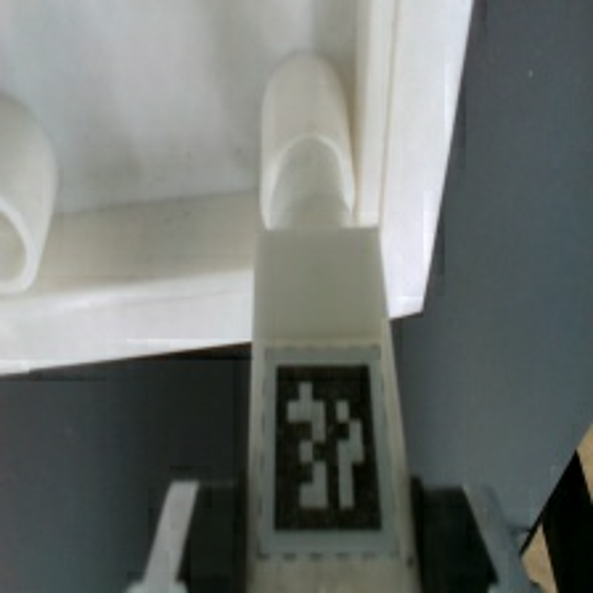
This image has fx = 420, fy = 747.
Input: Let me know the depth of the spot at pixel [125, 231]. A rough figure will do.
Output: around 174 millimeters
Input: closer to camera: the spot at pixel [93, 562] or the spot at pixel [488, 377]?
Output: the spot at pixel [488, 377]
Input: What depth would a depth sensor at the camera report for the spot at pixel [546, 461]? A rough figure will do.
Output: around 321 millimeters
